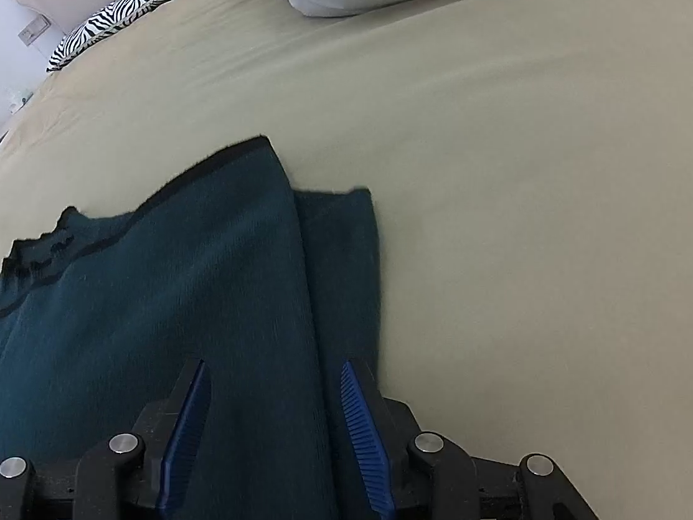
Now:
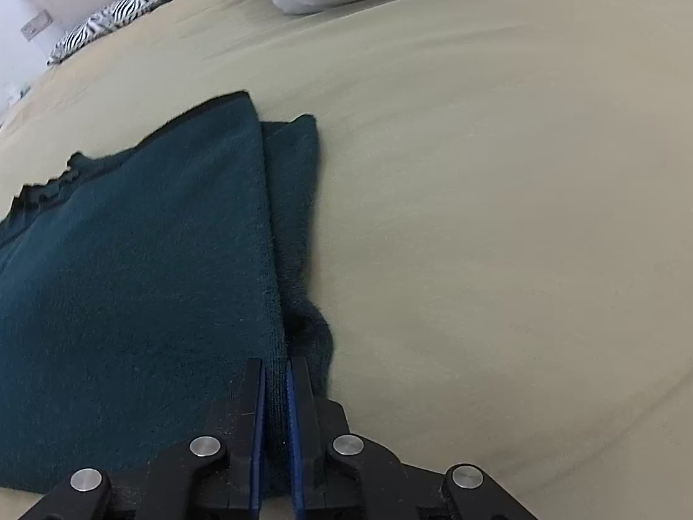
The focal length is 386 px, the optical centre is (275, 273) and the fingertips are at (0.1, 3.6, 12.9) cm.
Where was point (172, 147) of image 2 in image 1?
[180, 220]
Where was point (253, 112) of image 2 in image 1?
[280, 171]
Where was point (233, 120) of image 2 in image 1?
[254, 183]
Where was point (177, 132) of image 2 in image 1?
[183, 197]
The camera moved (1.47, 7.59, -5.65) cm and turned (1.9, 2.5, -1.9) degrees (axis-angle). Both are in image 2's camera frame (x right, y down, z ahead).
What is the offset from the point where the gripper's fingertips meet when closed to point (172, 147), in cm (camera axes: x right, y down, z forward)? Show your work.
In image 1: (180, 220)
Lens distortion: too large to triangulate
Depth by eye ~ 28.7 cm
Right of the camera ~ -8.2 cm
Down from the camera ~ -10.0 cm
Offset = (right, down, depth) - fingertips = (-8.2, -10.0, 28.7) - (0.1, 3.6, 12.9) = (-8.3, -13.6, 15.8) cm
If I closed now, would that point be between the fingertips? no
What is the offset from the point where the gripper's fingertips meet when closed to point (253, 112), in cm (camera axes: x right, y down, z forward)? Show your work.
In image 1: (280, 171)
Lens distortion: too large to triangulate
Depth by eye ~ 27.8 cm
Right of the camera ~ -1.7 cm
Down from the camera ~ -12.4 cm
Offset = (right, down, depth) - fingertips = (-1.7, -12.4, 27.8) - (0.1, 3.6, 12.9) = (-1.8, -16.0, 14.9) cm
If I closed now, would that point be between the fingertips? no
